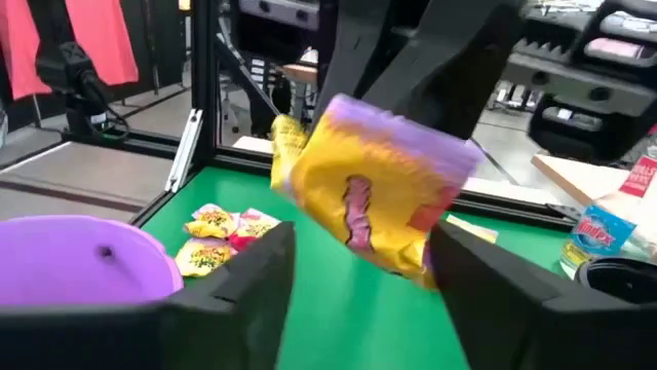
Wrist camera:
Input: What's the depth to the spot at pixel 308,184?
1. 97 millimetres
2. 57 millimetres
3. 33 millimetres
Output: 1
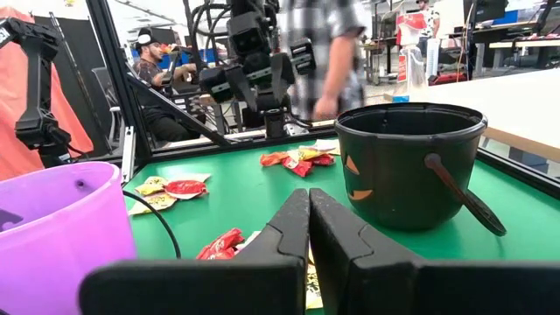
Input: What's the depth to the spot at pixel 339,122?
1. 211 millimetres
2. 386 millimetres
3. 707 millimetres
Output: 2
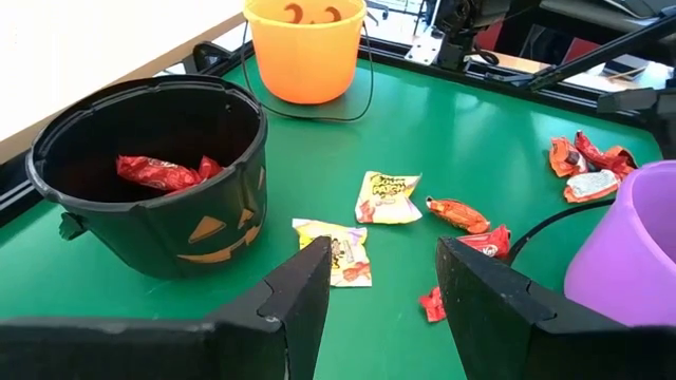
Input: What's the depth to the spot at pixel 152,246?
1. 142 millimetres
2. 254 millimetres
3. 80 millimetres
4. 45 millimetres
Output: 2
